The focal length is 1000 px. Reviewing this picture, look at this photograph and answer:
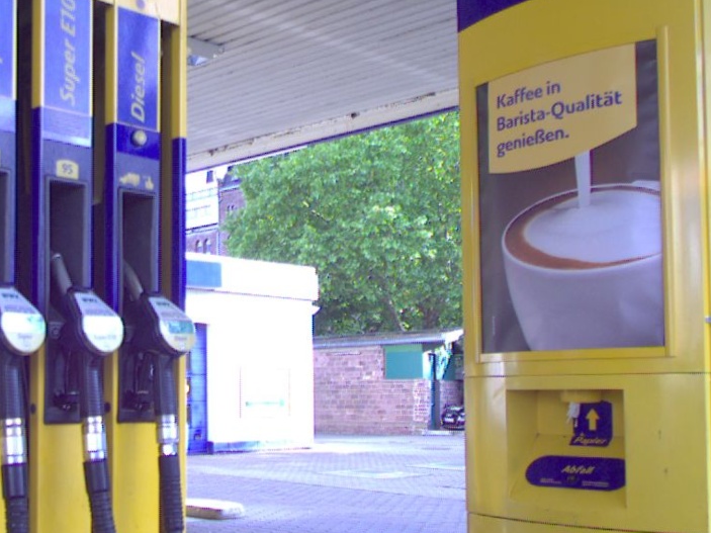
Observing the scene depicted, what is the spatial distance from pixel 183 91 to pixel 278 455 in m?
21.3

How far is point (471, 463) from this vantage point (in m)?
4.01

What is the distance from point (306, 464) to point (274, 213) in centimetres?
2102

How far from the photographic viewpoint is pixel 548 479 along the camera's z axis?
18.8m

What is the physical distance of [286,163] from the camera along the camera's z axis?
1624 inches

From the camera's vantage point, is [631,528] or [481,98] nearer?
[481,98]

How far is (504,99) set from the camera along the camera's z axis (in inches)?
157

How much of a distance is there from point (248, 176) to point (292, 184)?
4916mm

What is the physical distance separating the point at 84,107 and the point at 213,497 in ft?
40.1

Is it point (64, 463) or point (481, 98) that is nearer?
point (481, 98)

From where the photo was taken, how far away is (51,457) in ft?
33.3

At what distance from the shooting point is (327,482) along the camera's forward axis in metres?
16.4

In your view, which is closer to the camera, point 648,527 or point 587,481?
point 648,527

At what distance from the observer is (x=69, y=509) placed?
10.0 m

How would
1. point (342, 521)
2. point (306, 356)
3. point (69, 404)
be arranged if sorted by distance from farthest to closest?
point (306, 356), point (69, 404), point (342, 521)

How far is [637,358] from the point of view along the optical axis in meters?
3.63

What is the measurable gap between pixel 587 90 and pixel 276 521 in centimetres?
777

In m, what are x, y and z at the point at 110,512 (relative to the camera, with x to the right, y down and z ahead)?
(-2.52, 2.47, 10.13)

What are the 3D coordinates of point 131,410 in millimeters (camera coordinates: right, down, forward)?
(-2438, 1515, 10841)

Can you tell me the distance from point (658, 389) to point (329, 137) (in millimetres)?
10175

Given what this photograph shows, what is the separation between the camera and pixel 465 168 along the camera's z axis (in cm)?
414

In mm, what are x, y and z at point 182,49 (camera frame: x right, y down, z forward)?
(-303, -367, 1768)

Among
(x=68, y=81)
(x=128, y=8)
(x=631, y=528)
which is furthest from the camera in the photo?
(x=631, y=528)
